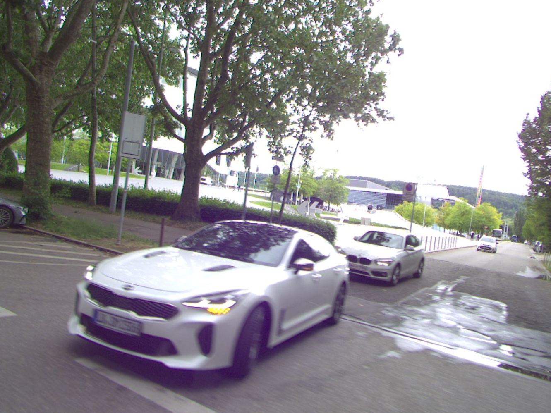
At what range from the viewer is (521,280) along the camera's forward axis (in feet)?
52.7

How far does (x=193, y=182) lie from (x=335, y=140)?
719 centimetres

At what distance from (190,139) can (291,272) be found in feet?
55.4

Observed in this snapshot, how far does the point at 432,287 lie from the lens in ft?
38.1

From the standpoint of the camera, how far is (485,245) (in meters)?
37.8

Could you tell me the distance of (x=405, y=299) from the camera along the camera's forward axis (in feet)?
30.7

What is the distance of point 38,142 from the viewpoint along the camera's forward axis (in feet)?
47.9

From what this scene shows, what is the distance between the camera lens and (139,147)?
1185cm

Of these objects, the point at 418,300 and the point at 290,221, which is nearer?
the point at 418,300

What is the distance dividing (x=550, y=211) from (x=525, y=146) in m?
4.01

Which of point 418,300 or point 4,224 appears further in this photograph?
point 4,224

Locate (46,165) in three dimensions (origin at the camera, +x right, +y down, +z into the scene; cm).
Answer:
(-785, -137, 1477)

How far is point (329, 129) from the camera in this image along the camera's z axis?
17727 millimetres

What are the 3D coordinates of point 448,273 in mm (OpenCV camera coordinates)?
(6667, 2500, 15178)

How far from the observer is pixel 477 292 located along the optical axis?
11.5 meters

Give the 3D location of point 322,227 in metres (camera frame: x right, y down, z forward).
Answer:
(2.21, 0.94, 18.92)

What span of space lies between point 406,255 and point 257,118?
12.3 metres

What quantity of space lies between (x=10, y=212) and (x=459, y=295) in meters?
13.2

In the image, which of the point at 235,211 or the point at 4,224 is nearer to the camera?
the point at 4,224

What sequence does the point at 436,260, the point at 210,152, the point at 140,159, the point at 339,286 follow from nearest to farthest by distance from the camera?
the point at 339,286 < the point at 140,159 < the point at 436,260 < the point at 210,152

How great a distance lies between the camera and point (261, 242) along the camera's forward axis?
282 inches

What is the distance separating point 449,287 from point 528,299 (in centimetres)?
219

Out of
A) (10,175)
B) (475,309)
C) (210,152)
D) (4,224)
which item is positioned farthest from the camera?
(10,175)
